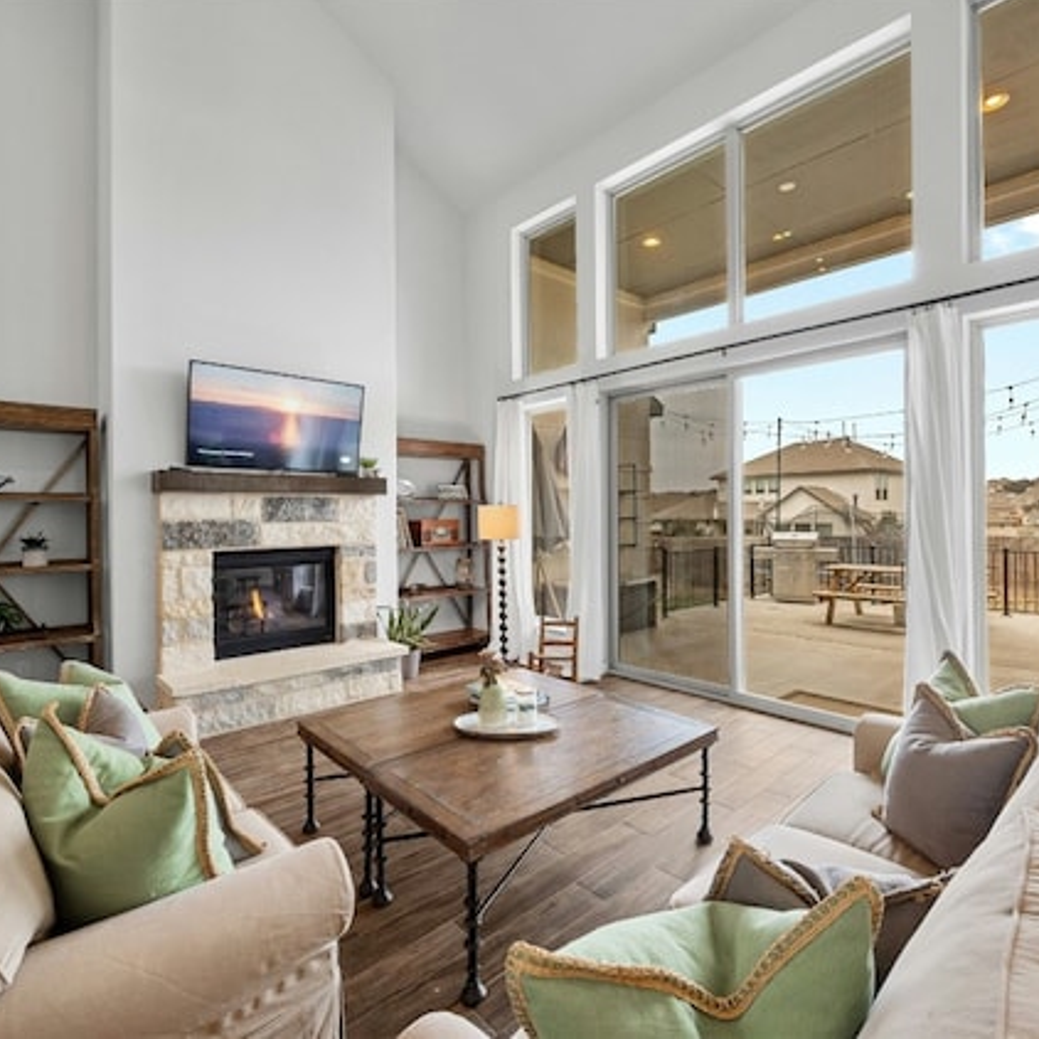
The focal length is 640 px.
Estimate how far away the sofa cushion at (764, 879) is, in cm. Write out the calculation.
Opposite edges: (724, 851), (820, 901)
True size ≈ 16.8 cm
Size in pixels = √((820 - 724)² + (901 - 851)²) = 108 px
Depth = focal length · true size / size in pixels = 640 · 16.8 / 108 = 99.6 cm
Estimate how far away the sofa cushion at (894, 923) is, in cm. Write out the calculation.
Opposite edges: (792, 872), (954, 872)
True size ≈ 24.4 cm
Size in pixels = 954 - 792 = 162 px
Depth = focal length · true size / size in pixels = 640 · 24.4 / 162 = 96.4 cm
